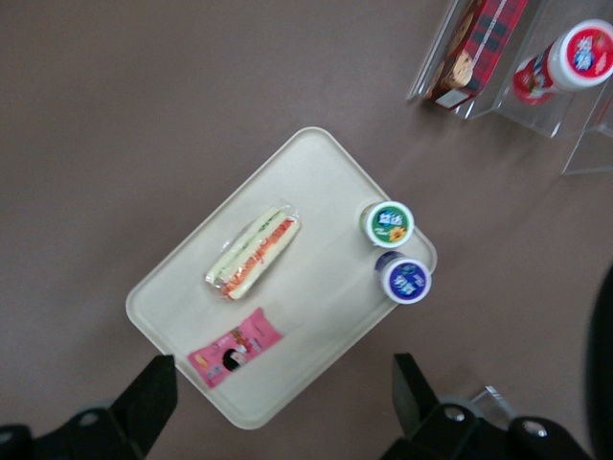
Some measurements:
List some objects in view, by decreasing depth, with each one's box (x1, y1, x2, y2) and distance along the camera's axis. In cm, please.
- clear plastic stand: [471, 386, 516, 430]; 52.8 cm
- white tray: [126, 127, 397, 429]; 51.6 cm
- pink snack packet: [188, 308, 283, 388]; 51.5 cm
- clear plastic stand: [409, 0, 613, 174]; 49.0 cm
- clear plastic piece: [495, 0, 613, 137]; 48.9 cm
- wrapped sandwich: [205, 206, 300, 300]; 44.6 cm
- blue lid white bottle: [375, 251, 432, 305]; 43.0 cm
- green lid white bottle: [360, 201, 415, 248]; 42.7 cm
- red plaid cookie box: [426, 0, 527, 110]; 38.1 cm

